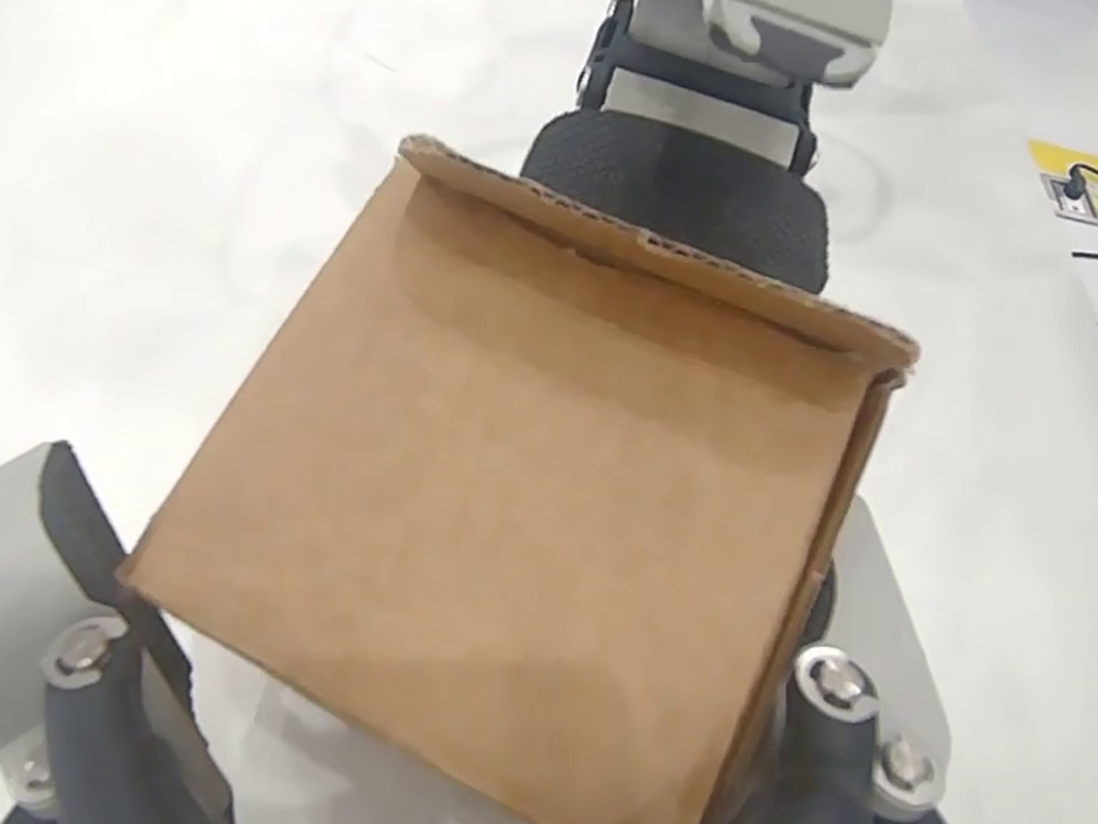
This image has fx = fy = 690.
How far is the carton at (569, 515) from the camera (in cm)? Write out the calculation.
True size ~ 8.6 cm
Edges: (249, 374), (801, 618)
Size in pixels = sqrt((801 - 249)**2 + (618 - 374)**2) = 604 px
Distance = focal length * true size / size in pixels = 690 * 8.6 / 604 = 9.8 cm
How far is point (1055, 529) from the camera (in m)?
0.200
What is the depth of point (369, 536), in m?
0.094
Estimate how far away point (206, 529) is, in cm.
9.2
